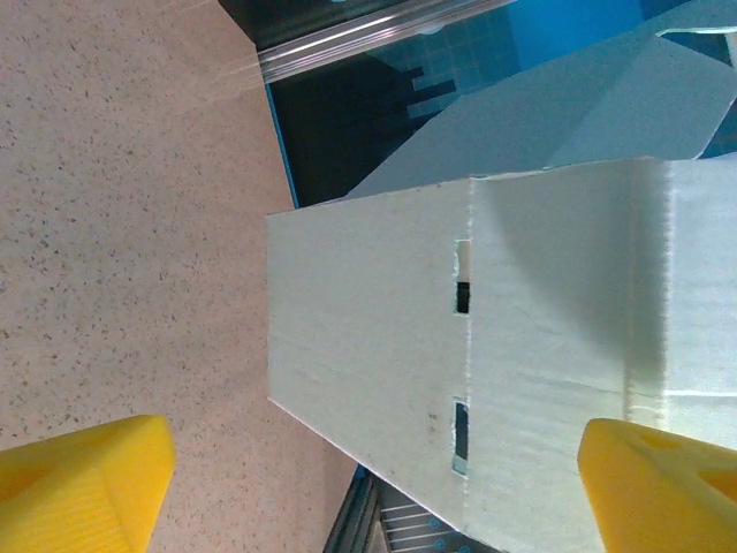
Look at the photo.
distance between the panel near (380, 334) and the spot at pixel (358, 176): 627 mm
the spot at pixel (418, 244) to the spot at pixel (240, 489) dist: 311 mm
line length the spot at pixel (502, 250) to the spot at pixel (303, 365): 129 mm
which farther the panel near (380, 334) vs the spot at pixel (141, 373): the spot at pixel (141, 373)
